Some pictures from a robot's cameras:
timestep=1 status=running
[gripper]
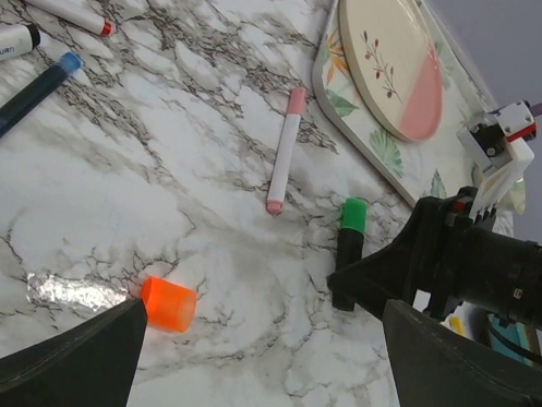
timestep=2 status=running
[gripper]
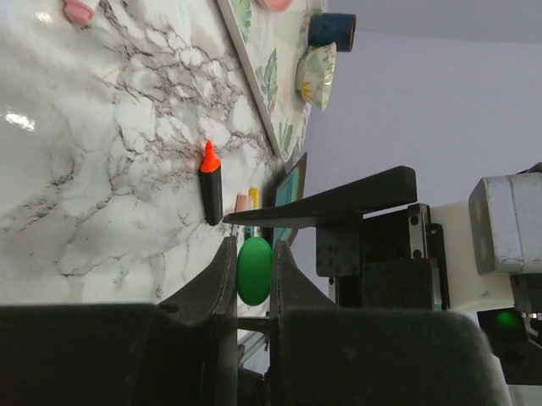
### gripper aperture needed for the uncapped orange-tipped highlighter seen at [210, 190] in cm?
Roughly 2.2 cm.

